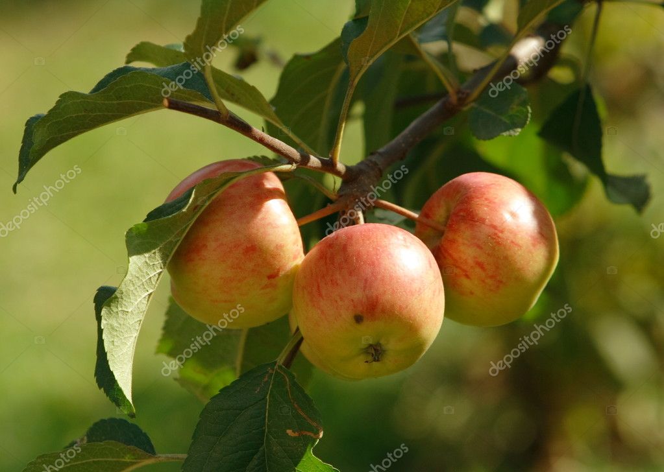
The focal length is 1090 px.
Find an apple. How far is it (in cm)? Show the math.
Location: (237, 251)
Edges: (228, 327), (250, 161)
Apparent size = √((250 − 228)² + (327 − 161)²) = 167 px
Real size ≈ 6.9 cm
Distance from the camera = focal length × real size / apparent size = 1090 × 6.9 / 167 = 45.0 cm
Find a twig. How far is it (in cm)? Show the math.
Location: (259, 138)
Edges: (165, 98), (344, 175)
Apparent size = √((344 − 165)² + (175 − 98)²) = 195 px
Real size ≈ 7.9 cm
Distance from the camera = focal length × real size / apparent size = 1090 × 7.9 / 195 = 44.2 cm
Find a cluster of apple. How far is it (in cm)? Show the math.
Location: (366, 268)
Edges: (169, 271), (554, 266)
Apparent size = √((554 − 169)² + (271 − 266)²) = 385 px
Real size ≈ 15.9 cm
Distance from the camera = focal length × real size / apparent size = 1090 × 15.9 / 385 = 45.0 cm
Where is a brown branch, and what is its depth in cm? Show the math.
Location: (442, 113)
Edges: (339, 193), (557, 28)
Apparent size = √((557 − 339)² + (193 − 28)²) = 273 px
Real size ≈ 13.7 cm
Distance from the camera = focal length × real size / apparent size = 1090 × 13.7 / 273 = 54.7 cm
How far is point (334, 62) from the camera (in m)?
0.612
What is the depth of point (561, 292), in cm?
69.7
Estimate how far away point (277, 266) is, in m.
0.453
